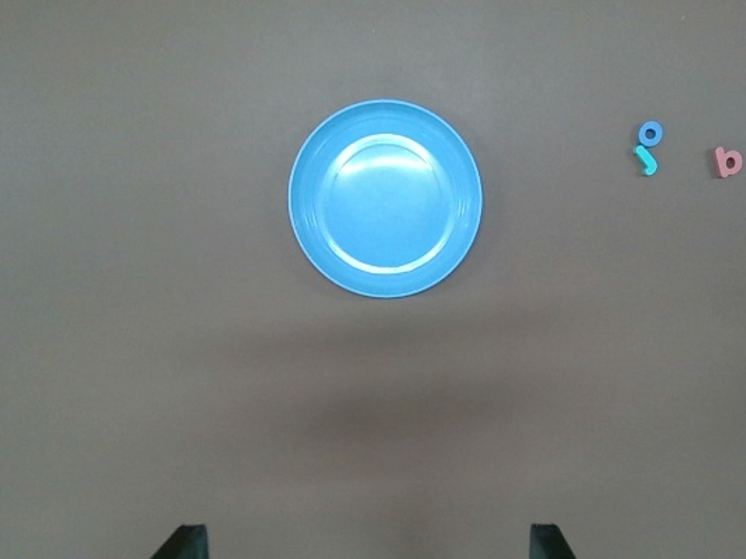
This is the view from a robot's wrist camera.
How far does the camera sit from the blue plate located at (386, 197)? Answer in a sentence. From the lens, the blue plate located at (386, 197) is about 57.2 centimeters away.
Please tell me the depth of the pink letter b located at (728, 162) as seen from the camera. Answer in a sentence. Along the camera's viewing axis, the pink letter b located at (728, 162) is 57.5 centimeters out.
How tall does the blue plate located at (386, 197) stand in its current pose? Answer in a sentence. In this pose, the height of the blue plate located at (386, 197) is 1.8 centimeters.
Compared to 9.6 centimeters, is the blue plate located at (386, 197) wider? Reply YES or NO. YES
